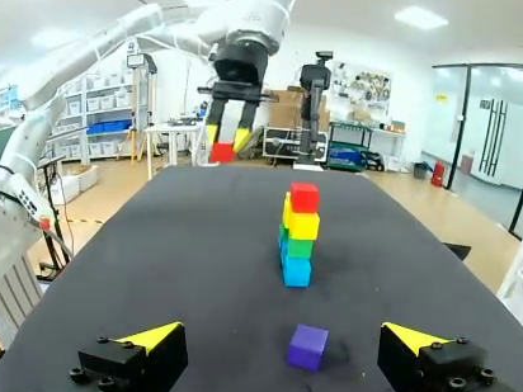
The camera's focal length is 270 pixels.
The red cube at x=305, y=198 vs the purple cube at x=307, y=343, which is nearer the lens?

the purple cube

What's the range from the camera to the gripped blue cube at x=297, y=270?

approximately 33.5 centimeters

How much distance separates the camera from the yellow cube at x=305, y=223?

approximately 32.1 centimeters

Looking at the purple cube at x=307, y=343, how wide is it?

approximately 3.0 centimeters

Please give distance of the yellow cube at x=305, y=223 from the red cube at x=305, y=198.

approximately 3.0 centimeters

